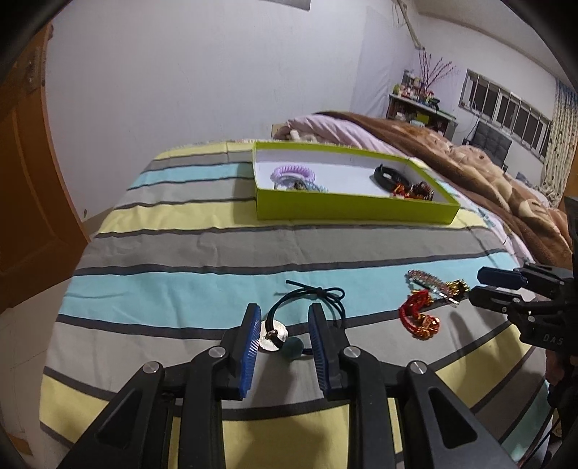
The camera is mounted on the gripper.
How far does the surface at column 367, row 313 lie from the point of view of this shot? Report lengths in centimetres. 15.3 centimetres
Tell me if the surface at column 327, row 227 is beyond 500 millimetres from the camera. no
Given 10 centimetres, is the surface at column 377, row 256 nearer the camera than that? no
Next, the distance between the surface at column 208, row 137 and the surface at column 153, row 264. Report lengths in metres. 1.179 metres
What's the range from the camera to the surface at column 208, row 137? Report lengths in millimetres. 1082 millimetres
